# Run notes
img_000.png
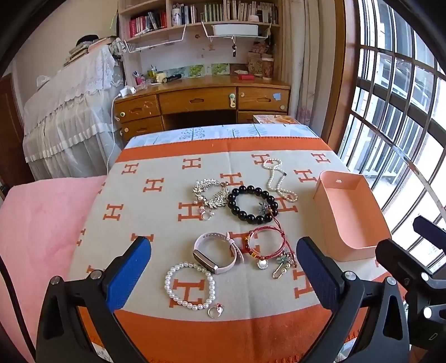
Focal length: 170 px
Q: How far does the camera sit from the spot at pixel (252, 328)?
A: 0.153 m.
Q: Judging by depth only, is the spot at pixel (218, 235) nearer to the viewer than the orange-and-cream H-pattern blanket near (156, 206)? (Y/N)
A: Y.
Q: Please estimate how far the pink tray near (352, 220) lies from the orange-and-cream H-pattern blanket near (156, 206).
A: 0.396 m.
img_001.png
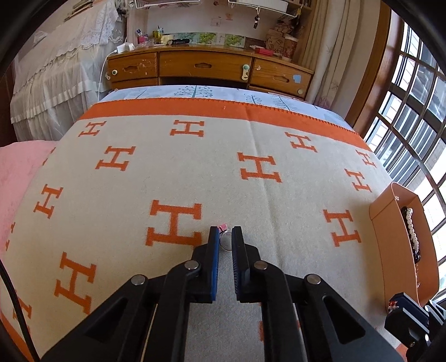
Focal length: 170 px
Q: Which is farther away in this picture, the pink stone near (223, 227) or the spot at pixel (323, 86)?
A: The spot at pixel (323, 86).
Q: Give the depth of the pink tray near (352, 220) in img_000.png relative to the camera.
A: 0.255 m.
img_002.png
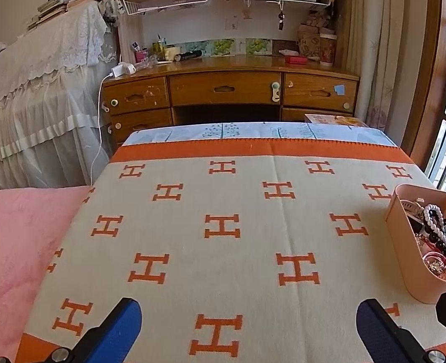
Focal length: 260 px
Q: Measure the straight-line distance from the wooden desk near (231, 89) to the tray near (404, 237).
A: 0.975 m.
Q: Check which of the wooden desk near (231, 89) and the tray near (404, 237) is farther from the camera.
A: The wooden desk.
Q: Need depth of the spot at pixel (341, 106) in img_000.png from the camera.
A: 0.701 m.
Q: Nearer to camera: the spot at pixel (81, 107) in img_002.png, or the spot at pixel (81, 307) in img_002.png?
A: The spot at pixel (81, 307) in img_002.png.
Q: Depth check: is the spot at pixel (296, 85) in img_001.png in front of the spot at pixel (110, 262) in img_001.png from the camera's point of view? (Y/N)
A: N.
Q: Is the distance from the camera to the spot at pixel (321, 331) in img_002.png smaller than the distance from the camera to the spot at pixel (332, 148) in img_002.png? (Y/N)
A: Y.
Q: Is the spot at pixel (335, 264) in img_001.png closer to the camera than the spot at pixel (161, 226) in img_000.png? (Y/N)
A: Y.
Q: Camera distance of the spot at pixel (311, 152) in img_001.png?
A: 0.230 m.
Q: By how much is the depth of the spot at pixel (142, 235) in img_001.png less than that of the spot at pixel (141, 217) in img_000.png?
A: 0.190 m.
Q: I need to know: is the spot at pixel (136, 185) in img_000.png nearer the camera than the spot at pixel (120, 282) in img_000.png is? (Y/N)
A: N.
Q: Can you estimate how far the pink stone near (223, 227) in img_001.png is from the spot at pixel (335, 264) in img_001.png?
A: 0.113 m.
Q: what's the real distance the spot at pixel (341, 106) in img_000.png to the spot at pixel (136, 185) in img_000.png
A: 0.994 m.
